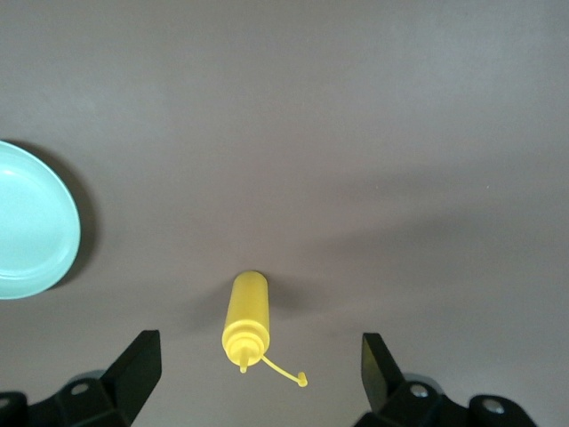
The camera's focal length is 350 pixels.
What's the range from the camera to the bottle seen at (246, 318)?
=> roughly 345 millimeters
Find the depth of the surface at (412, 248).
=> roughly 477 millimeters
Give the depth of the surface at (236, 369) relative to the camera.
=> roughly 506 millimeters
